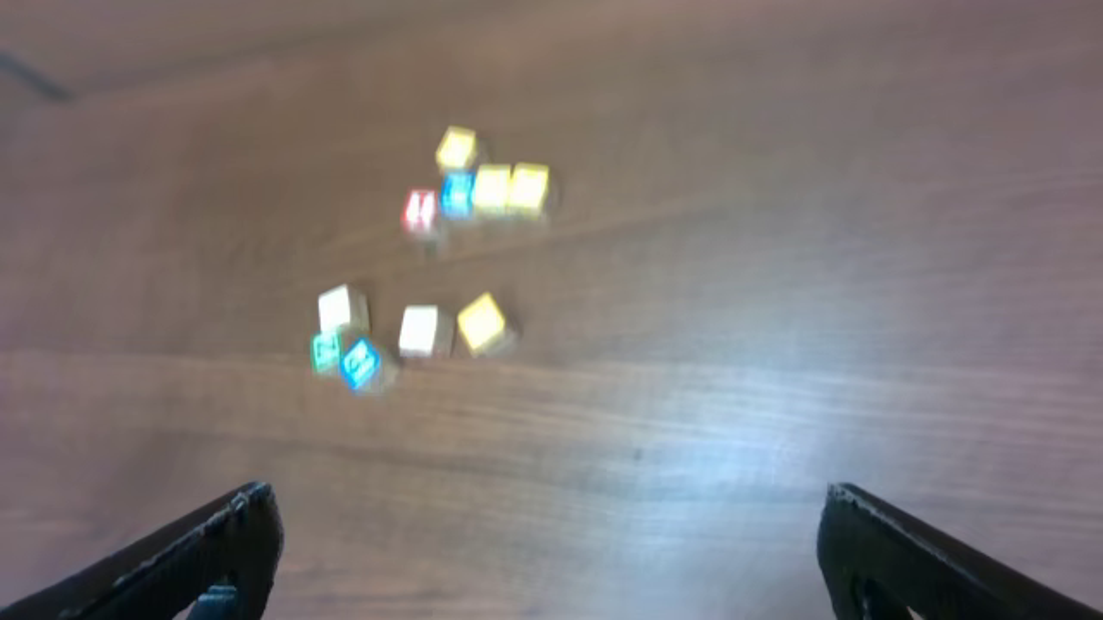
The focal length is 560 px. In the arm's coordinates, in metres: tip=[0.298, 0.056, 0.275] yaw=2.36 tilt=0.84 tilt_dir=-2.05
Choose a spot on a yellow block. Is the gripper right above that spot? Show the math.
Yellow block: at (526, 198)
Spot straight below the gripper: (692, 517)
Offset right in the picture ≈ -0.104 m
Offset up in the picture ≈ 0.233 m
Picture right, in the arm's axes = (cos(yaw), sin(yaw)) = (cos(2.36), sin(2.36)) = (-0.710, 0.704)
Picture up, in the arm's axes = (-sin(yaw), cos(yaw)) = (-0.704, -0.710)
Move = offset right * picture right + offset up * picture up = -0.104 * (-0.710, 0.704) + 0.233 * (-0.704, -0.710) = (-0.090, -0.239) m
New position = tip + move = (0.298, 0.056) + (-0.090, -0.239) = (0.208, -0.183) m
Distance to move = sqrt((-0.090)^2 + (-0.239)^2) = 0.255 m
Lined up (within 0.02 m)? 0.255 >= 0.02, so no
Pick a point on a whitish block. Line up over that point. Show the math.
Whitish block: at (342, 302)
Spot straight below the gripper: (692, 517)
Offset right in the picture ≈ -0.269 m
Offset up in the picture ≈ 0.167 m
Picture right, in the arm's axes = (cos(yaw), sin(yaw)) = (cos(2.36), sin(2.36)) = (-0.710, 0.704)
Picture up, in the arm's axes = (-sin(yaw), cos(yaw)) = (-0.704, -0.710)
Move = offset right * picture right + offset up * picture up = -0.269 * (-0.710, 0.704) + 0.167 * (-0.704, -0.710) = (0.073, -0.308) m
New position = tip + move = (0.298, 0.056) + (0.073, -0.308) = (0.371, -0.252) m
Distance to move = sqrt(0.073^2 + (-0.308)^2) = 0.317 m
Lined up before the move (within 0.02 m)? 0.317 >= 0.02, so no
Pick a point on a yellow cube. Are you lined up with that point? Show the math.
Yellow cube: at (492, 179)
Spot straight below the gripper: (692, 517)
Offset right in the picture ≈ -0.135 m
Offset up in the picture ≈ 0.257 m
Picture right, in the arm's axes = (cos(yaw), sin(yaw)) = (cos(2.36), sin(2.36)) = (-0.710, 0.704)
Picture up, in the arm's axes = (-sin(yaw), cos(yaw)) = (-0.704, -0.710)
Move = offset right * picture right + offset up * picture up = -0.135 * (-0.710, 0.704) + 0.257 * (-0.704, -0.710) = (-0.085, -0.278) m
New position = tip + move = (0.298, 0.056) + (-0.085, -0.278) = (0.213, -0.222) m
Distance to move = sqrt((-0.085)^2 + (-0.278)^2) = 0.291 m
Lined up (within 0.02 m)? 0.291 >= 0.02, so no
